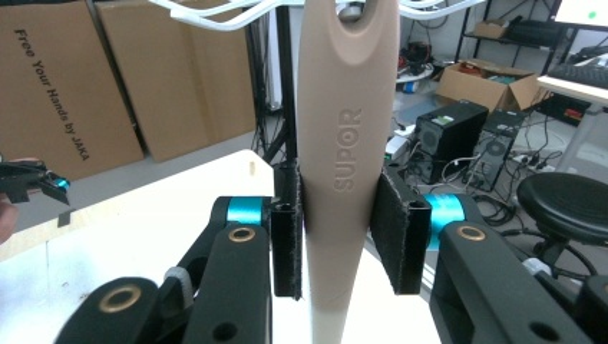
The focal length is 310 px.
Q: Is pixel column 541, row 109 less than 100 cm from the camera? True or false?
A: False.
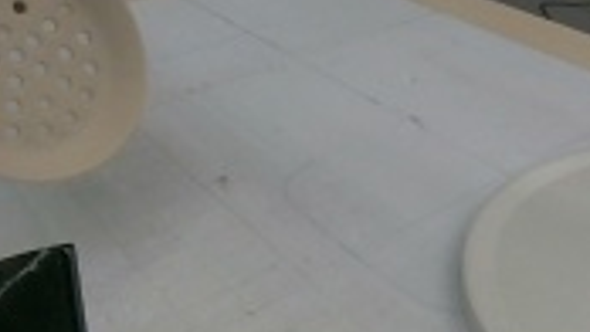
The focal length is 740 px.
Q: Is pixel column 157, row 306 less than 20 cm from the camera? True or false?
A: False.
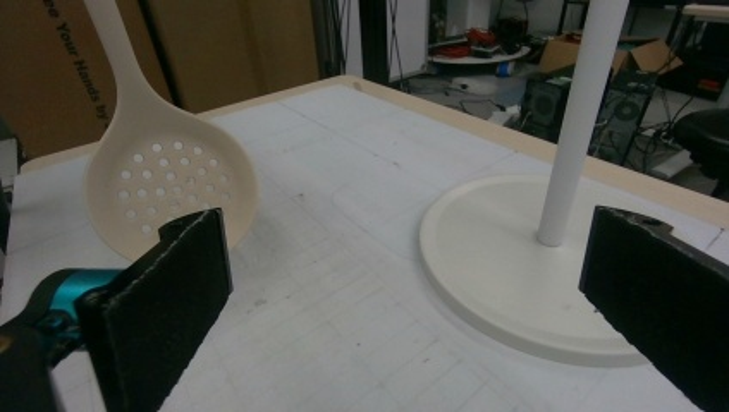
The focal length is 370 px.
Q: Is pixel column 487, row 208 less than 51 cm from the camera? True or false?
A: True.
